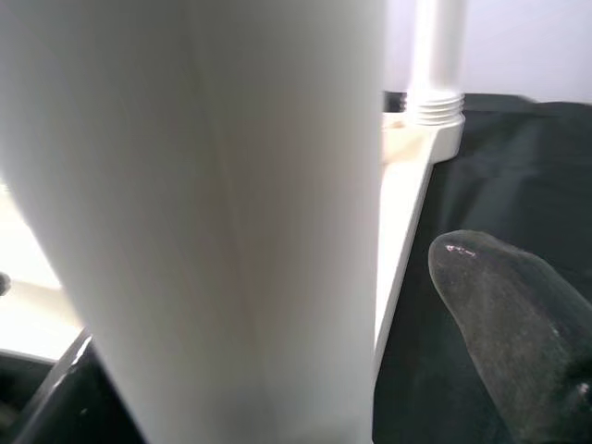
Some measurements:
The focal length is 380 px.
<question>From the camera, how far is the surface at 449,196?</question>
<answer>34.0 centimeters.</answer>
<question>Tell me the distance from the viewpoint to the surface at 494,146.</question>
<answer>41.4 centimeters.</answer>
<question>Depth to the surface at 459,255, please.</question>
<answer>8.1 centimeters.</answer>
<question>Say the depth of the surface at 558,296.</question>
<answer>6.1 centimeters.</answer>
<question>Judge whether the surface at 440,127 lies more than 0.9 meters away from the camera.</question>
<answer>No.</answer>
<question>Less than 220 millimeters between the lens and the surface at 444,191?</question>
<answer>No.</answer>
